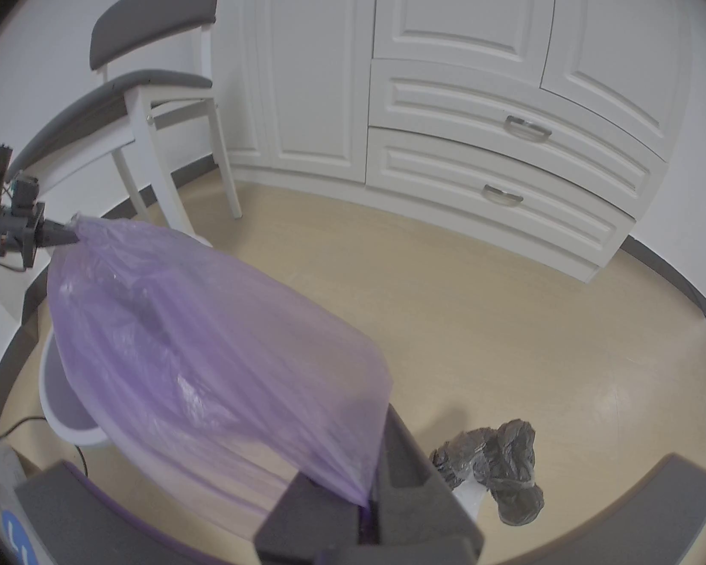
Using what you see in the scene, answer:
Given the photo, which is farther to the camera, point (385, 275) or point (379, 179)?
point (379, 179)

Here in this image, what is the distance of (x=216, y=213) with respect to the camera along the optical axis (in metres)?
0.72

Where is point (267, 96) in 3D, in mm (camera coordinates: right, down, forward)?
(-293, -618, 584)

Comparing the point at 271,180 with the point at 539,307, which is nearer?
the point at 539,307

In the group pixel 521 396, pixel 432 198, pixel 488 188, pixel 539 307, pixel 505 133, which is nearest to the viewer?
pixel 521 396

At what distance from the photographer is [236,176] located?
0.92 meters

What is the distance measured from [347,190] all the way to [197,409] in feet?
2.37

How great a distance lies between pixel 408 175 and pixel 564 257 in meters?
0.53

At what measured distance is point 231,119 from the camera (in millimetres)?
698

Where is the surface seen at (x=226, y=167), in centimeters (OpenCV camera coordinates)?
(-37.6, -33.8, 56.1)

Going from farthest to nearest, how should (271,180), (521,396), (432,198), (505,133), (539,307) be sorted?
(271,180) > (432,198) > (539,307) > (505,133) > (521,396)

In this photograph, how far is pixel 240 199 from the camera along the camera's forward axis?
791 millimetres

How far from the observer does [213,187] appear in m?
0.90

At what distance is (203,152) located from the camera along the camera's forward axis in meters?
0.99

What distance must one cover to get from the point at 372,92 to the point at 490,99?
29.1cm

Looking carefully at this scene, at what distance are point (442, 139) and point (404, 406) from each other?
59.5cm

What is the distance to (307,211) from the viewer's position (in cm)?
71.4

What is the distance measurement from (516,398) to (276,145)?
0.99m

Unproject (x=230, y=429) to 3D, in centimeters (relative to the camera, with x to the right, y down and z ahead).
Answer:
(-11.0, 12.8, 15.9)

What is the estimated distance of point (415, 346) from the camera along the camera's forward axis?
0.38 metres

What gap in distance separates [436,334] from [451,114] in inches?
19.96

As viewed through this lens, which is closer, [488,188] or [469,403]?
[469,403]

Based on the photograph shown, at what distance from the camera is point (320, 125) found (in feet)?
1.95
